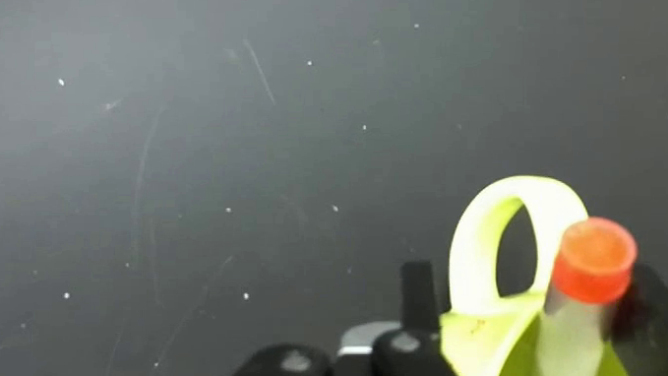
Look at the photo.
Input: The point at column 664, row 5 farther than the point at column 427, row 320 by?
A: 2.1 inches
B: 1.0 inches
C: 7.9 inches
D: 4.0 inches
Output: C
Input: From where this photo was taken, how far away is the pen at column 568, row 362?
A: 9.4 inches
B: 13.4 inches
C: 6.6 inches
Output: C
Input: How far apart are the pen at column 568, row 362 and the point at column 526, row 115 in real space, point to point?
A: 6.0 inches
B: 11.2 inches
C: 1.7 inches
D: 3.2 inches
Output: A
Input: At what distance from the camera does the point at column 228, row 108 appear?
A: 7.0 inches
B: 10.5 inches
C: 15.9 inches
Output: B
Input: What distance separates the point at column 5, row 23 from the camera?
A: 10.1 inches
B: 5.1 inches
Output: A
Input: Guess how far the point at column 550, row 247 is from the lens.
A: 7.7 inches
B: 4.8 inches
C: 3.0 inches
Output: A
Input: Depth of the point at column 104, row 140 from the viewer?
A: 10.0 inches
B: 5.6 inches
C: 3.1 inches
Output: A
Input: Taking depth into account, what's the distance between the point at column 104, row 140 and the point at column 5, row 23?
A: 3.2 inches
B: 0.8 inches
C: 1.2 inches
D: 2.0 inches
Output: D
